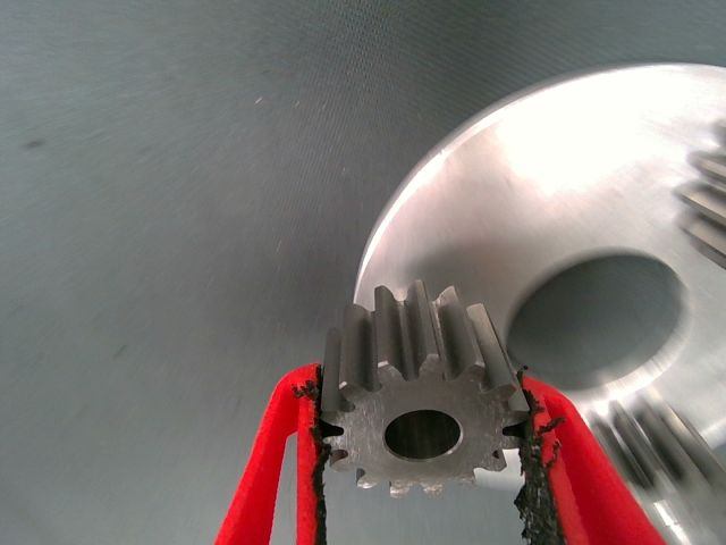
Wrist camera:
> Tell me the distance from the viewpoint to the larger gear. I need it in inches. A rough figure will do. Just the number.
3
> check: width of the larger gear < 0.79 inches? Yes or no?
no
